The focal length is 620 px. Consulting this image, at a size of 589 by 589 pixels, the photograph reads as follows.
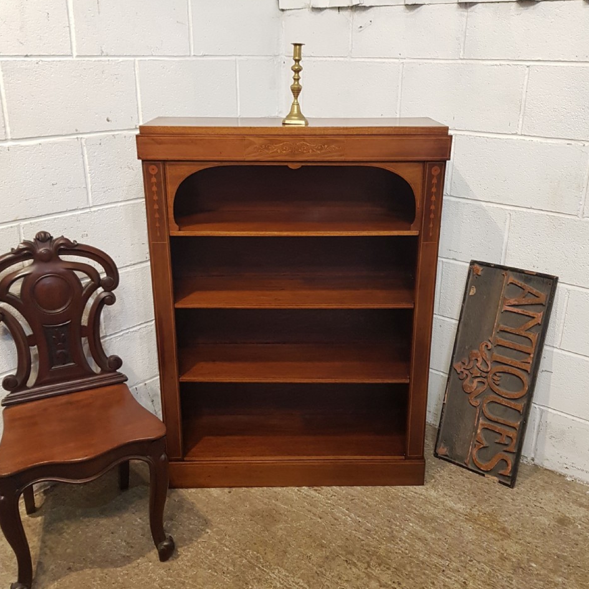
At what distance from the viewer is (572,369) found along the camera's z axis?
2.13 m

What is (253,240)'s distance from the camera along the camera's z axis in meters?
2.23

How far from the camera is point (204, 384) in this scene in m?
2.40

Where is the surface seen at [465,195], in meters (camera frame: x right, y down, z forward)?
(0.61, -0.35, 2.22)

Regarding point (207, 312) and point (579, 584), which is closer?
point (579, 584)

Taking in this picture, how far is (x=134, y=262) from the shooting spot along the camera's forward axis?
2.18 m

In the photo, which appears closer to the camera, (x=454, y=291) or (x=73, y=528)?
(x=73, y=528)

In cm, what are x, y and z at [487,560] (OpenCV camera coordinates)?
(57, 78, 183)

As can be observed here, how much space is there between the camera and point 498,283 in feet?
7.21

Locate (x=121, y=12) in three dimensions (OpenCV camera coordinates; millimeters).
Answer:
(-545, -888, 1959)

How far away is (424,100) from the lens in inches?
87.0

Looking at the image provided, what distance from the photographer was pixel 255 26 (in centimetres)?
238

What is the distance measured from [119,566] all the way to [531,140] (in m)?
1.83

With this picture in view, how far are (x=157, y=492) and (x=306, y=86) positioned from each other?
1.62 m

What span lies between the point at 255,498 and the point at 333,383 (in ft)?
1.55

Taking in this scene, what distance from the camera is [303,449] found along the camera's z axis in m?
2.19

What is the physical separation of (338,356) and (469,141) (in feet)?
2.88

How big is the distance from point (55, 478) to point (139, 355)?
2.39 ft

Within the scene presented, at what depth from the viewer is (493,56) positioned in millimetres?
2024

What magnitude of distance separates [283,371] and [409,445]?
0.50 metres

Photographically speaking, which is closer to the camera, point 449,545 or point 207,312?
point 449,545
